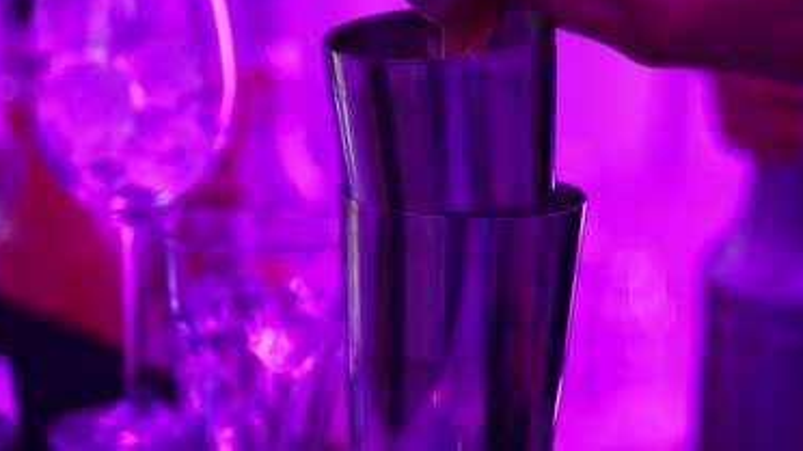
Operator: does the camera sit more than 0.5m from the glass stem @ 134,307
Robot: yep
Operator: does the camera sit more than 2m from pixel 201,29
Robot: nope
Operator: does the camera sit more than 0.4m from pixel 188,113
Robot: yep
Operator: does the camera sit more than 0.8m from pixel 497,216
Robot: nope
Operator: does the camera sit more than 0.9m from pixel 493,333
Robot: nope
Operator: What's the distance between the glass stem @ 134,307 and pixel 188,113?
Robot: Roughly 8.3cm.
